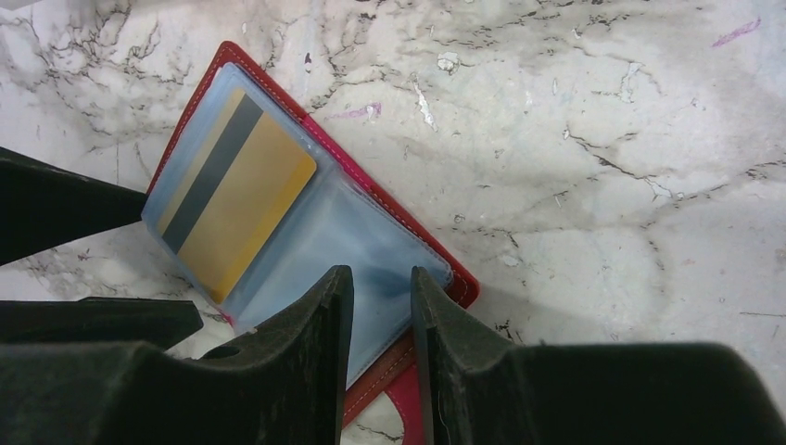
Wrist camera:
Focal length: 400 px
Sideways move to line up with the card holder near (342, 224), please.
Maybe 0.6 in to the left.

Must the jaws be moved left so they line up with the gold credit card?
Yep

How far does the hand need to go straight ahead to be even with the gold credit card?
Approx. 2.1 in.

